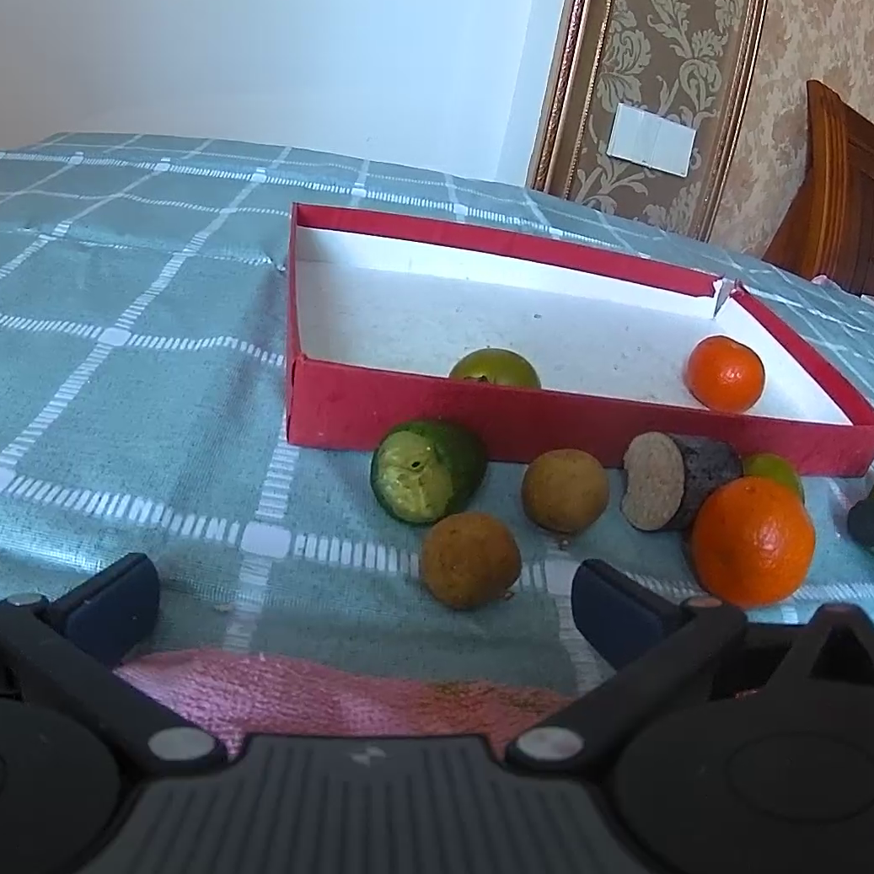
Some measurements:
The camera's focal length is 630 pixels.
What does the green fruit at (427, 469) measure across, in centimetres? 3.2 cm
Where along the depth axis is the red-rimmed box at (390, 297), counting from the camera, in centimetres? 33.3 cm
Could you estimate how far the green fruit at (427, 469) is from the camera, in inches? 7.2 in
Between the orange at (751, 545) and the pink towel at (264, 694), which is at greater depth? the orange
